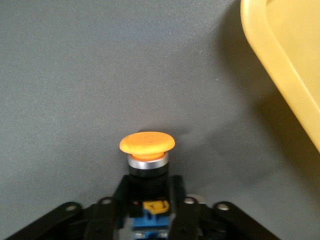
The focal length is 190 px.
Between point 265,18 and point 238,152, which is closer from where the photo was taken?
point 265,18

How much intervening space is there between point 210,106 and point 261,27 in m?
0.062

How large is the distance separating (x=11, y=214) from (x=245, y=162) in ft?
0.675

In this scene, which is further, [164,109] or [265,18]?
[164,109]

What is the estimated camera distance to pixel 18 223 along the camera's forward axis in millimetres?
168

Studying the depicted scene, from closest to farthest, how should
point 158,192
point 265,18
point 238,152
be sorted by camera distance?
point 265,18
point 158,192
point 238,152

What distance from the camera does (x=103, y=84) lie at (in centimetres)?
14.8

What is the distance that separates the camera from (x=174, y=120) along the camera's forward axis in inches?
6.08

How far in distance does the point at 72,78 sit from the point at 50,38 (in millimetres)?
32

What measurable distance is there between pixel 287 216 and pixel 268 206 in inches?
0.85

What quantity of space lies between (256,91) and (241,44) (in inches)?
1.46

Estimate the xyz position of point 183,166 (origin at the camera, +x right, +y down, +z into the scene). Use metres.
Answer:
(0.018, 0.038, 0.162)

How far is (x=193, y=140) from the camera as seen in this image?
158 millimetres

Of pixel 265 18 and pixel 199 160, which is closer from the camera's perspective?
pixel 265 18

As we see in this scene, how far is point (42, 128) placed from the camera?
0.501 ft

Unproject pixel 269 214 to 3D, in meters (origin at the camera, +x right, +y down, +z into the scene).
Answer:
(0.097, 0.084, 0.172)

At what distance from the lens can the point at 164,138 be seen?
139 mm

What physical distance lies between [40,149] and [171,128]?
10.7 centimetres

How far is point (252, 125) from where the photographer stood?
155 millimetres

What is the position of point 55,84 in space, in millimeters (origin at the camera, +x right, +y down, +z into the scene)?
(-81, -28, 147)

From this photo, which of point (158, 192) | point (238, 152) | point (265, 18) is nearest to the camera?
point (265, 18)

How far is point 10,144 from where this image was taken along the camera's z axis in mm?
154

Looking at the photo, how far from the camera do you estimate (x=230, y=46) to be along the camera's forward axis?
14.3 cm
